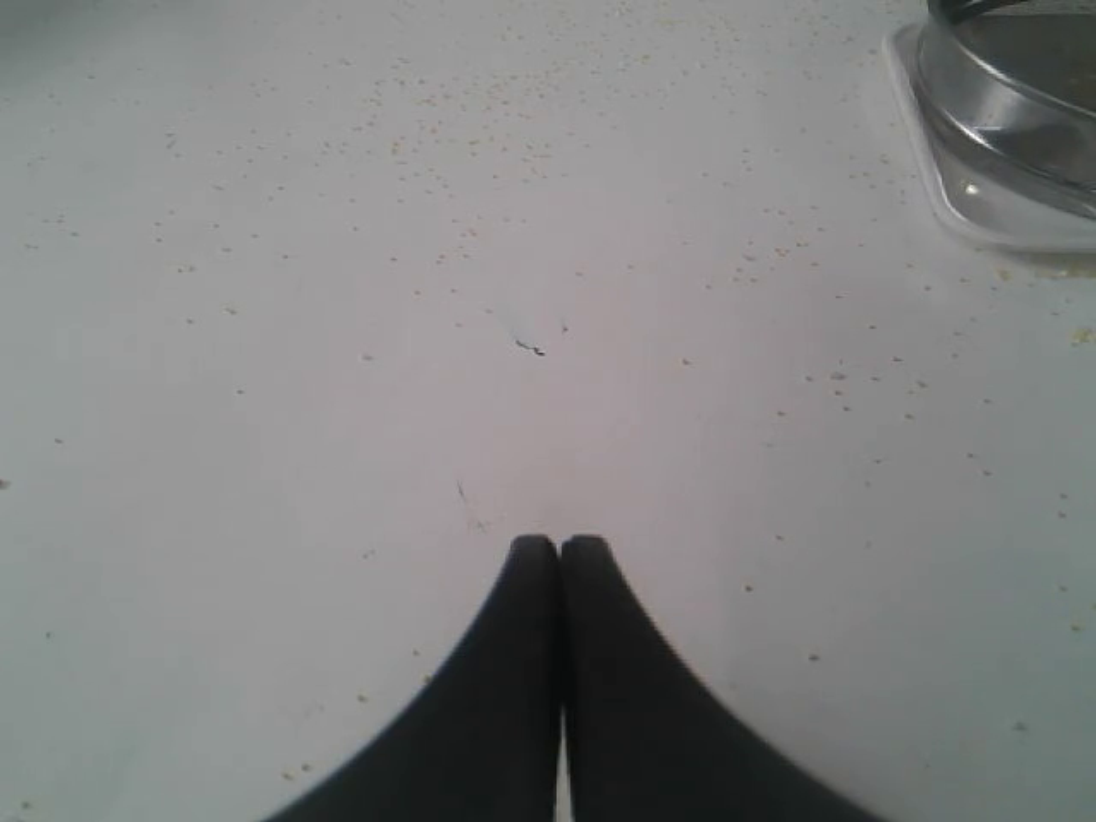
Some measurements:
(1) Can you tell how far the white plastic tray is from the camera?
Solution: 35.7 centimetres
